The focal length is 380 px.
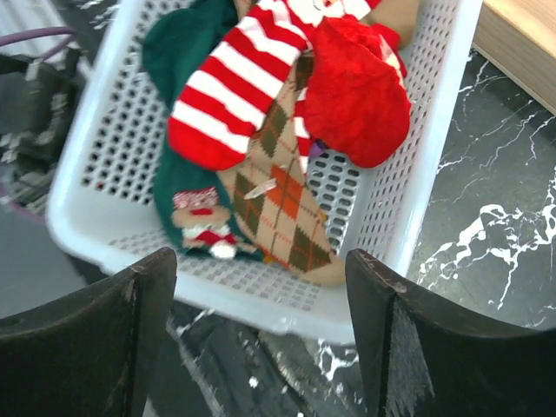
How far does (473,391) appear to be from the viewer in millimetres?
57

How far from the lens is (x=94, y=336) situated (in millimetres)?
81

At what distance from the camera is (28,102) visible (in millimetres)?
268

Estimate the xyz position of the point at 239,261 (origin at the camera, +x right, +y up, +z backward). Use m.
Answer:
(-0.033, -0.044, -0.317)

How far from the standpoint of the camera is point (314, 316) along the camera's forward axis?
24.5cm

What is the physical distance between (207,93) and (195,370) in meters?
0.251

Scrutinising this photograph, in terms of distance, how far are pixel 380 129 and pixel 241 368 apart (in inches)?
9.66

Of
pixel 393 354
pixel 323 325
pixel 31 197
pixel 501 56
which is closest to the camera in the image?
pixel 393 354

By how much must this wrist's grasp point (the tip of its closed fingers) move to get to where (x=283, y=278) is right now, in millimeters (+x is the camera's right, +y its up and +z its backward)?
(12, -37, -152)

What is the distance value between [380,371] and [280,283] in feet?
0.629

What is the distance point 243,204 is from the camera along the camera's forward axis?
1.102 ft

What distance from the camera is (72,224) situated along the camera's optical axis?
283 millimetres

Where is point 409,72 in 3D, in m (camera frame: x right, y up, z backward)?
(0.116, 0.119, -0.330)

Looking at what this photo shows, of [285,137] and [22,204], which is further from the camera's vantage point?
[22,204]

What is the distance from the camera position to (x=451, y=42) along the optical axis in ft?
0.841

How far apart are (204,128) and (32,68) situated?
130 mm

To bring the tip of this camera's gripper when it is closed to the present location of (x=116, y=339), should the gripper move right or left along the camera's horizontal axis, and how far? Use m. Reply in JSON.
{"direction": "left", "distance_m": 0.032}

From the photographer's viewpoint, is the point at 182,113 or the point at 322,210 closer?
the point at 182,113

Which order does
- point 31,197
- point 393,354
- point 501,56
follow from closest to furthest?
point 393,354 → point 501,56 → point 31,197

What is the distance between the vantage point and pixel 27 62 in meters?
0.273

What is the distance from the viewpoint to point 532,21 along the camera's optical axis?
11.87 inches

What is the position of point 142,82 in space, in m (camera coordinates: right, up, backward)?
(-0.117, 0.109, -0.325)

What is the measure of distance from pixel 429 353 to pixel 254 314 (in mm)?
191

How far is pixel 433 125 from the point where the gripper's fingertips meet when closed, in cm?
16.5

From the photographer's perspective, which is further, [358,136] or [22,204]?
[22,204]

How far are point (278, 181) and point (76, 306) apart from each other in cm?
25.3

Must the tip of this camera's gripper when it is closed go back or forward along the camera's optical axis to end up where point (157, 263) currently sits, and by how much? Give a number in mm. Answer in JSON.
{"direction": "back", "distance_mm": 24}
